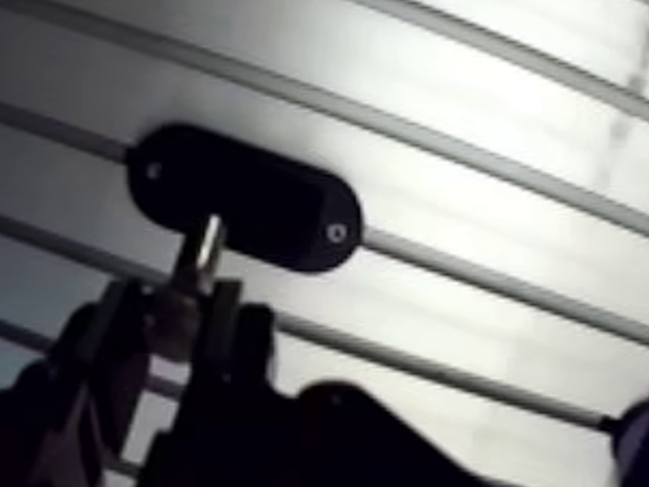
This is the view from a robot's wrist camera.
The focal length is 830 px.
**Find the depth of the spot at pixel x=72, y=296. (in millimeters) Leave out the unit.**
368

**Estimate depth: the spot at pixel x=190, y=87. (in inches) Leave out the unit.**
13.6

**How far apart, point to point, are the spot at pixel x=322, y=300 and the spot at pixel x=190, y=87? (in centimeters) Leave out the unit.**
11.1

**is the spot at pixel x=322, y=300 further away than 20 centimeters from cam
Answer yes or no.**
yes

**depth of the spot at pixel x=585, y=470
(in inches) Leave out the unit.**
15.8

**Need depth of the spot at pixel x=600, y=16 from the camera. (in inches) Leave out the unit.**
13.5

